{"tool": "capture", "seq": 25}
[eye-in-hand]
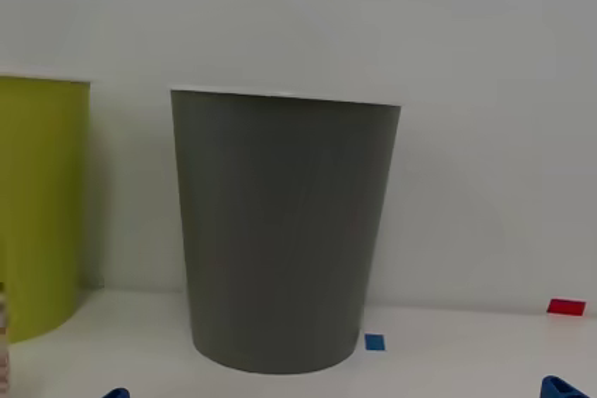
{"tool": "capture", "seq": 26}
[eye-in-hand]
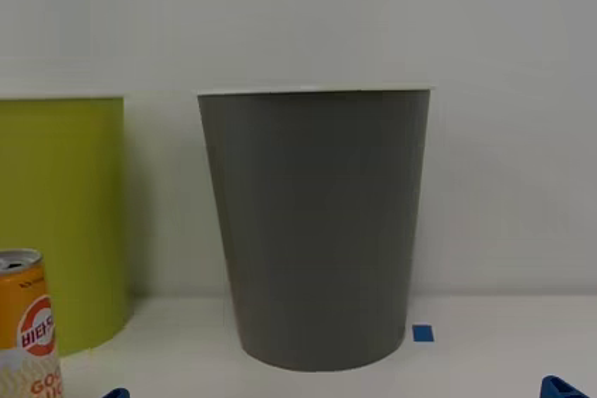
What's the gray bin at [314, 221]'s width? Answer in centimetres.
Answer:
16.6
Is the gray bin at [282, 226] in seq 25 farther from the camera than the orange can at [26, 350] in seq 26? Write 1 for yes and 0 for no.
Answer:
1
